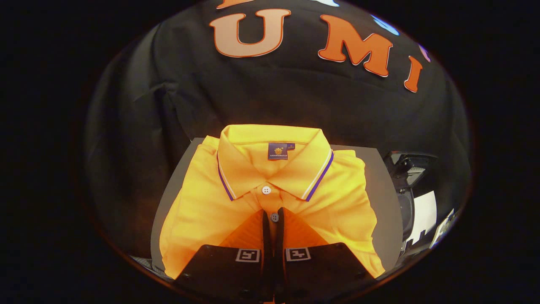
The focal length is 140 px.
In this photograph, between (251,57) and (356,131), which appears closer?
(251,57)

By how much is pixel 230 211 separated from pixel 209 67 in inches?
25.26

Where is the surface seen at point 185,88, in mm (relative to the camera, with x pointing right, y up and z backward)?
(-440, 376, -487)

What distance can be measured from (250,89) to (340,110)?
0.45m

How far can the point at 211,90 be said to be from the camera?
535 millimetres

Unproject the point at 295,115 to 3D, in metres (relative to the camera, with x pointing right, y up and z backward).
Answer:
(0.107, 0.218, -0.642)

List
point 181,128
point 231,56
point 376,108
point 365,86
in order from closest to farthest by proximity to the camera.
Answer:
1. point 231,56
2. point 365,86
3. point 376,108
4. point 181,128

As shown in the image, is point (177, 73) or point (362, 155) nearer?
point (362, 155)

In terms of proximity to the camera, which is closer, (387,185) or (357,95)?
(387,185)

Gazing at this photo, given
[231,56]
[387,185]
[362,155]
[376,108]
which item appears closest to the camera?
[387,185]

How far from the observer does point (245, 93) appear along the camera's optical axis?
0.56 metres

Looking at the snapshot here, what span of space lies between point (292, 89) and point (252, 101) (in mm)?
199

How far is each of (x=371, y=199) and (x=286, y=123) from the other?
0.59m

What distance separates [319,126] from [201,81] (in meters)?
0.66

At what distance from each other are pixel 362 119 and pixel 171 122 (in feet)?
3.45

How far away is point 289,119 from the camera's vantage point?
66.1 cm

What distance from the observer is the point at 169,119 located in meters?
0.54

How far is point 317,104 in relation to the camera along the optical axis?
579 mm

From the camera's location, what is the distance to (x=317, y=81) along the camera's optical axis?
0.48m

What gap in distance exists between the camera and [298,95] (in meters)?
0.55

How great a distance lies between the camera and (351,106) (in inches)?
22.04

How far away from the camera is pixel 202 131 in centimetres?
72.6

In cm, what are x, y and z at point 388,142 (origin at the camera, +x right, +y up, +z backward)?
(85.9, 10.2, -73.9)
